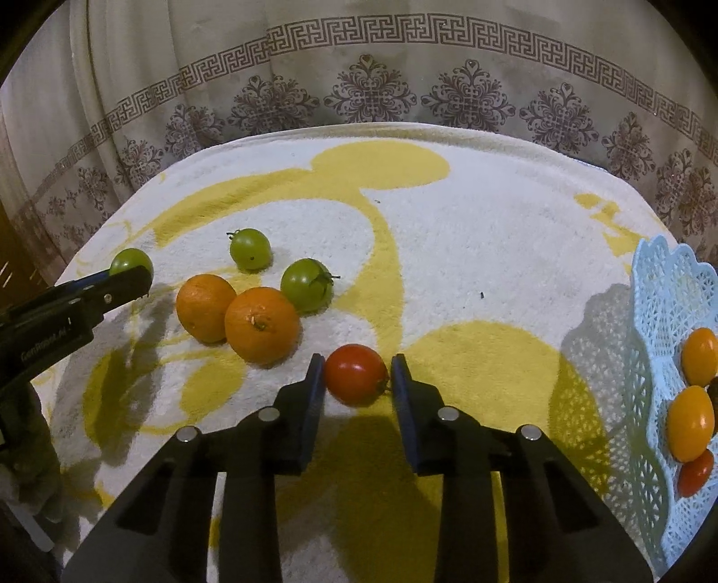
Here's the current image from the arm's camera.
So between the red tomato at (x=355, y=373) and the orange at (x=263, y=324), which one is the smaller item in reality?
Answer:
the red tomato
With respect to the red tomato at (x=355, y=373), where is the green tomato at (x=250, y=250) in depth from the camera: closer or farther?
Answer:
farther
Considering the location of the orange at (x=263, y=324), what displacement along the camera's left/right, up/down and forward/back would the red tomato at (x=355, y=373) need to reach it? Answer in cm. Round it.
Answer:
4 cm left, 2 cm up, 1 cm forward
